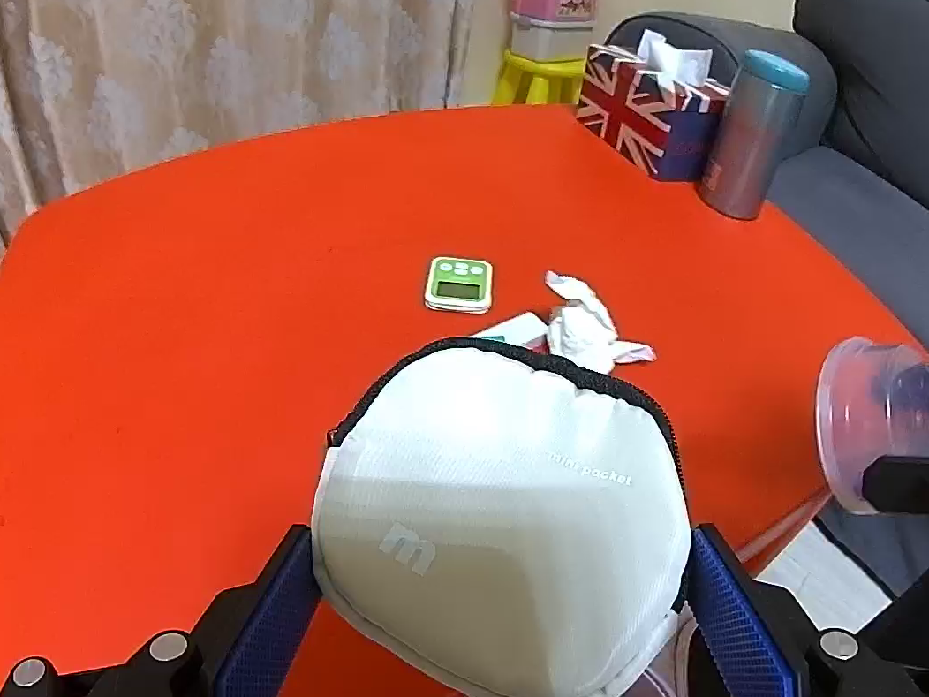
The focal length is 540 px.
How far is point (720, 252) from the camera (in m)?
0.420
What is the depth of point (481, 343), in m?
0.134
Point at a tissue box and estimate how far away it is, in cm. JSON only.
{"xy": [657, 125], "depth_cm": 45.8}
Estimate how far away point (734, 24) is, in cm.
60.1
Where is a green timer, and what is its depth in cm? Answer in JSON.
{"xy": [461, 284], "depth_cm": 33.5}
